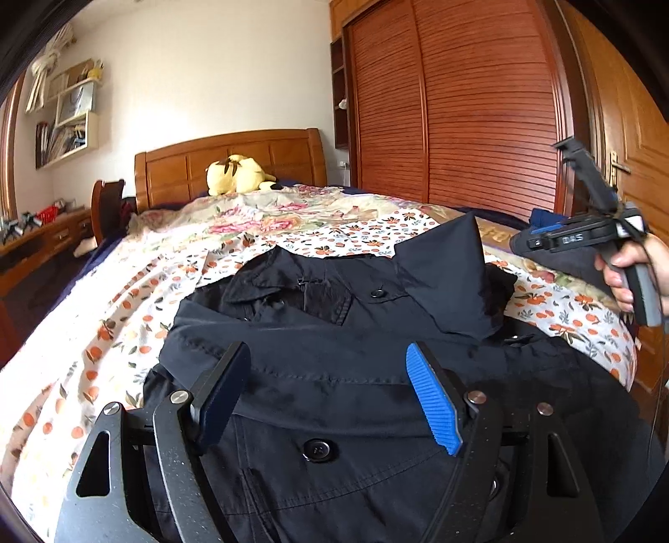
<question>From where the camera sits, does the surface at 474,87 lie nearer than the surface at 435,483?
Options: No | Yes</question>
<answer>No</answer>
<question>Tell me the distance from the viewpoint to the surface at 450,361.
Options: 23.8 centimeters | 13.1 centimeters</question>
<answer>23.8 centimeters</answer>
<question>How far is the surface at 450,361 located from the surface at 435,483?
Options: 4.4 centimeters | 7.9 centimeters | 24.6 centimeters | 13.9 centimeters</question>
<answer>13.9 centimeters</answer>
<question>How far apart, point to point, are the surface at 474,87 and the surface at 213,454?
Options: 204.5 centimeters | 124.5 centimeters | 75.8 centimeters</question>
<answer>124.5 centimeters</answer>
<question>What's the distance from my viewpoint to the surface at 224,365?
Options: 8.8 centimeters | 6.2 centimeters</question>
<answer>8.8 centimeters</answer>
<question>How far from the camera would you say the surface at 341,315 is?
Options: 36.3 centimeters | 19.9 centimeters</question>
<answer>36.3 centimeters</answer>
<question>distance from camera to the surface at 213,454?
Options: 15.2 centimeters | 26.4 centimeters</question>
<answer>15.2 centimeters</answer>
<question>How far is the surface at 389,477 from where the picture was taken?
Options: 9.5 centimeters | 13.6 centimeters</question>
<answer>13.6 centimeters</answer>
